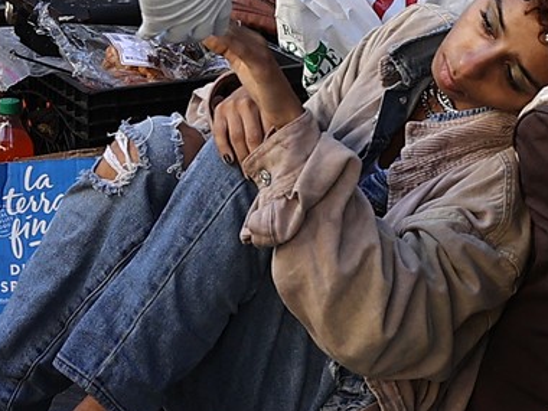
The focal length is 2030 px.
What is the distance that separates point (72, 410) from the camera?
3706mm

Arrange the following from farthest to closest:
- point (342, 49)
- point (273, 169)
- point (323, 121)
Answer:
point (342, 49) → point (323, 121) → point (273, 169)

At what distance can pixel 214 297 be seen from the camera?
326cm

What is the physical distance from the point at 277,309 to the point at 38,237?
96 centimetres

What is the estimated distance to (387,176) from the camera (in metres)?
3.56

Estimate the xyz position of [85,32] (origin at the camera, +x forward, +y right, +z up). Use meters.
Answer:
(4.85, -0.45, 0.41)

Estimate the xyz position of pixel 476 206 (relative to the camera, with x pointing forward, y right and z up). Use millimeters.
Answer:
(3324, 326, -2)

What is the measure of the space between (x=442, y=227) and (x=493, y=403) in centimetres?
33

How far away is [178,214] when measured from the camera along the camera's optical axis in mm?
3284

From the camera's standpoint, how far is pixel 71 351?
3305 mm

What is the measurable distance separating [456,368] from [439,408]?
0.08m

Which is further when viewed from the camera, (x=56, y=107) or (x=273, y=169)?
(x=56, y=107)

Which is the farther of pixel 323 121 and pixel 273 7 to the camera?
pixel 273 7

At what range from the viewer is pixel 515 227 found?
334 centimetres

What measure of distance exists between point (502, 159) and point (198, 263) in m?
0.53

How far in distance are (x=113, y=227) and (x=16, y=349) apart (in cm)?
27

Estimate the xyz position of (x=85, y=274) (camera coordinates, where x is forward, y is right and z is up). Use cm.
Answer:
(341, -32, -12)

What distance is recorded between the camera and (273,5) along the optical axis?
492cm

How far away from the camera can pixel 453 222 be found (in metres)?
3.28

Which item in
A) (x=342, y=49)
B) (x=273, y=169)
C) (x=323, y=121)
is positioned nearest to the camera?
(x=273, y=169)

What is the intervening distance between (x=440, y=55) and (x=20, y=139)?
1.34 metres

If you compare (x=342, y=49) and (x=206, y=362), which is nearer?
(x=206, y=362)

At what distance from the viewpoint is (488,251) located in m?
3.29
